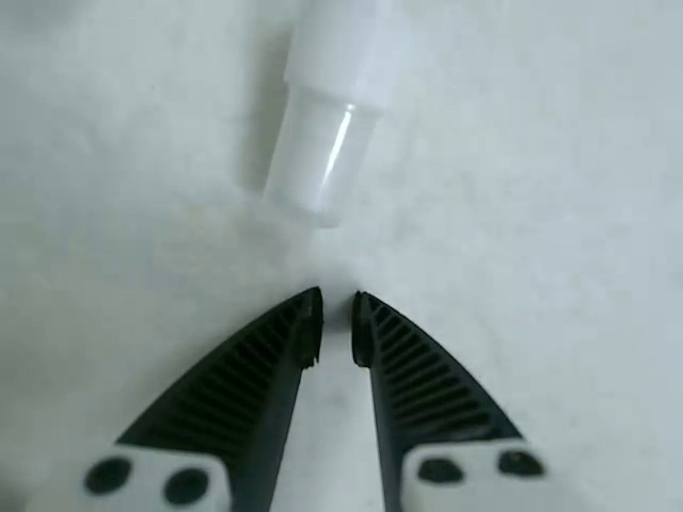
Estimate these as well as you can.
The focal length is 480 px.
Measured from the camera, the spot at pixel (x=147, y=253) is 0.123 meters away.
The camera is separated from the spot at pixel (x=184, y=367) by 0.133 meters.
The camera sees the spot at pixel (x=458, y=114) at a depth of 0.131 meters.
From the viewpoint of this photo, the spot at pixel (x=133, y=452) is 0.078 meters away.
